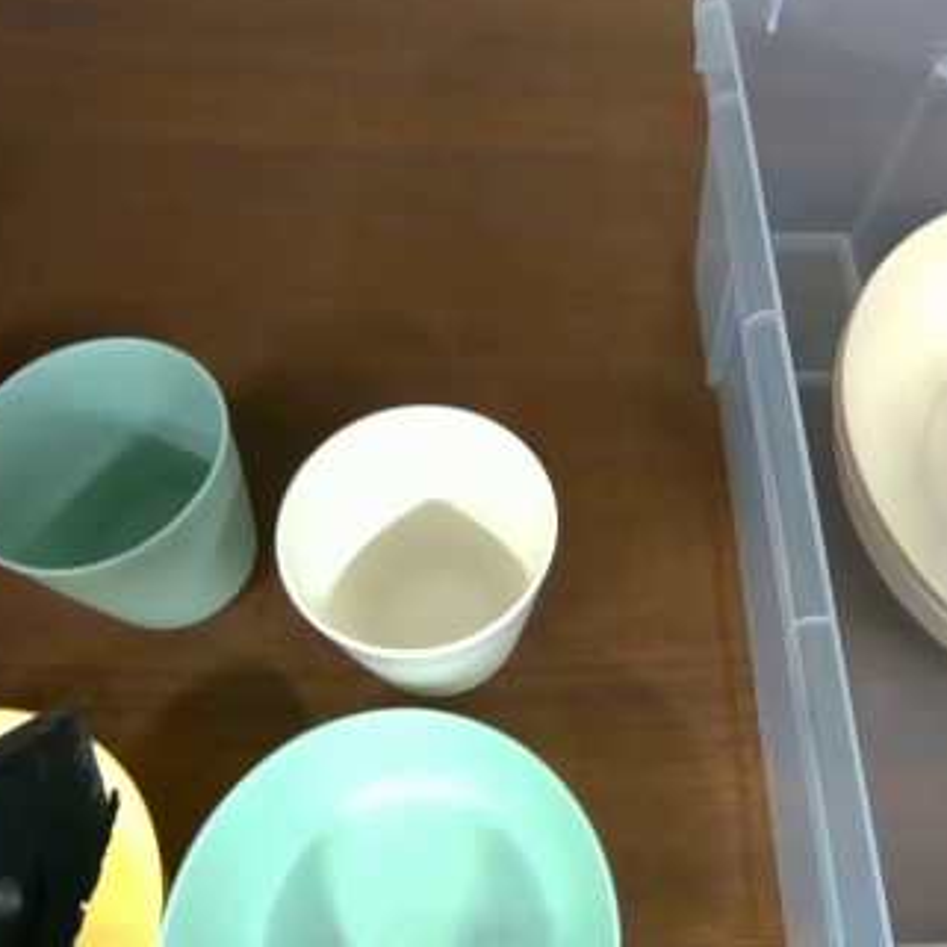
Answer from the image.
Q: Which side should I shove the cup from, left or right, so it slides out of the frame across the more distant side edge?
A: left
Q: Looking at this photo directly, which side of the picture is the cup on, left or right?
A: left
